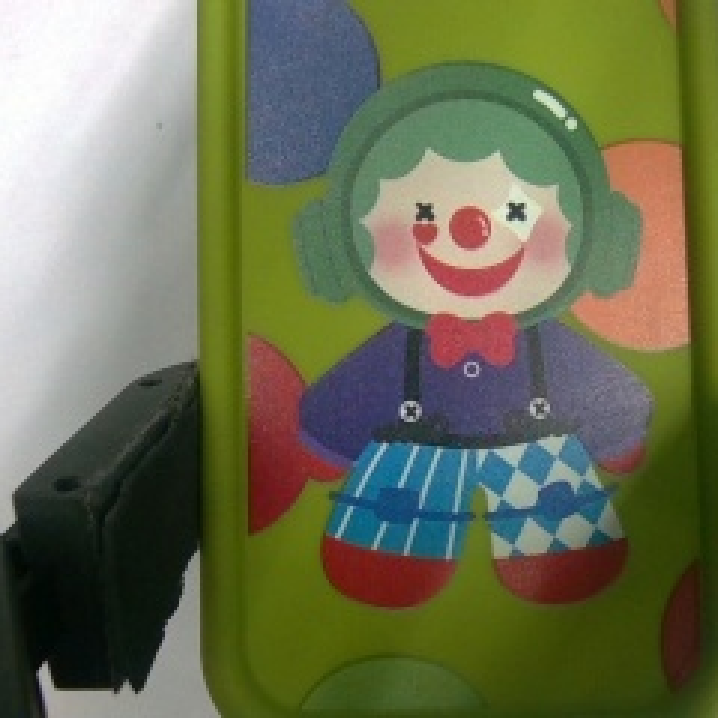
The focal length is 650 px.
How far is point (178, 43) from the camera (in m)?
0.17
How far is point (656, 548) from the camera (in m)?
0.09
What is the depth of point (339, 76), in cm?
8.6
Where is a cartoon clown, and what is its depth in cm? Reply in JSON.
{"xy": [474, 417], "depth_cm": 8.5}
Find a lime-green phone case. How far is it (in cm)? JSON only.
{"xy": [474, 545], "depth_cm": 8.4}
